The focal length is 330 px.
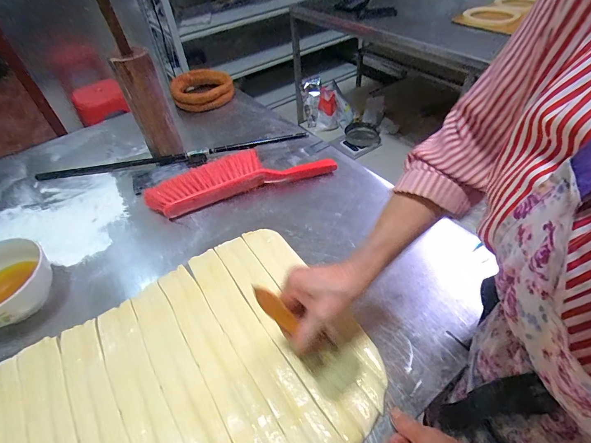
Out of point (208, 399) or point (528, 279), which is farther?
point (208, 399)

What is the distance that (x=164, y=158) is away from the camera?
31.33 inches

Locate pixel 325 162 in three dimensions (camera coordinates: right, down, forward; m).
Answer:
(0.065, -0.129, 0.719)

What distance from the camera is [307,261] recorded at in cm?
55.9

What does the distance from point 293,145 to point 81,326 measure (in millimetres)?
567

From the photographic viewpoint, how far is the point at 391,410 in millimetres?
385

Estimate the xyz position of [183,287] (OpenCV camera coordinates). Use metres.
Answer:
(-0.183, 0.108, 0.533)

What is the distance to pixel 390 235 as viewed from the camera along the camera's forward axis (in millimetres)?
381

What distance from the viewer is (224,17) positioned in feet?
7.271

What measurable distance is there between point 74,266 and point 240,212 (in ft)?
1.043

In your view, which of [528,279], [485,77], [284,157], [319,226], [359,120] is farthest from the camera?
[359,120]

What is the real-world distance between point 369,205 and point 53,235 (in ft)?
2.038

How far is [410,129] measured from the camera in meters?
1.989

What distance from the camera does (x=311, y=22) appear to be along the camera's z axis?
6.443 feet

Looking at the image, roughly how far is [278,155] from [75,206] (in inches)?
18.41

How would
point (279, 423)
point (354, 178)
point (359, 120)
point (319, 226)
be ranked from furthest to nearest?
1. point (359, 120)
2. point (354, 178)
3. point (319, 226)
4. point (279, 423)

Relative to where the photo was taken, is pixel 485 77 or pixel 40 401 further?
pixel 40 401

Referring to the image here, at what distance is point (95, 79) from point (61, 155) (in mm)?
1311

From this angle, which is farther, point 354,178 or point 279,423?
point 354,178

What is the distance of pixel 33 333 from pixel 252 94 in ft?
7.947

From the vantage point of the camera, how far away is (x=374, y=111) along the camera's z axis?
2.007 meters

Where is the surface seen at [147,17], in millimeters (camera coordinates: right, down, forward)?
(-1057, -1455, 2335)

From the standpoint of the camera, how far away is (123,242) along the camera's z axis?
2.037 feet
